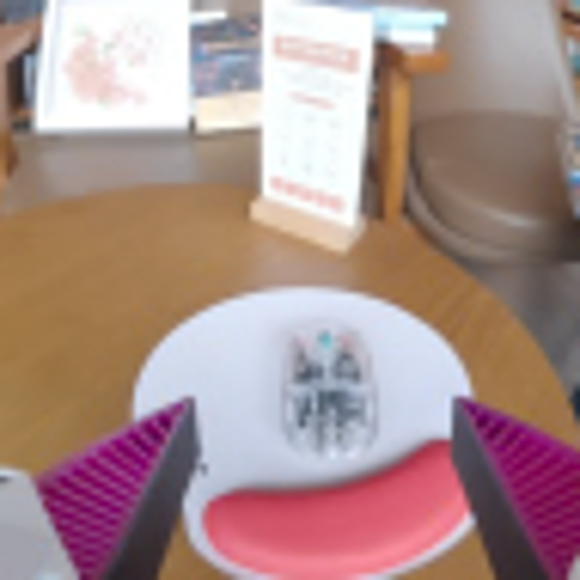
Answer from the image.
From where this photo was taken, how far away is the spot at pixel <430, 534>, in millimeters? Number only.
272
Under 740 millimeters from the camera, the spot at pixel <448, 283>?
yes
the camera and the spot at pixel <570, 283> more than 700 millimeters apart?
yes
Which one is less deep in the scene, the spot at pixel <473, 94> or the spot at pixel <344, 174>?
spot at pixel <344, 174>
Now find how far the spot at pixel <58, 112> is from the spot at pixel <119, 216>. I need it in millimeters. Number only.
497
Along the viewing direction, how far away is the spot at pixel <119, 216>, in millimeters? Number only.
533
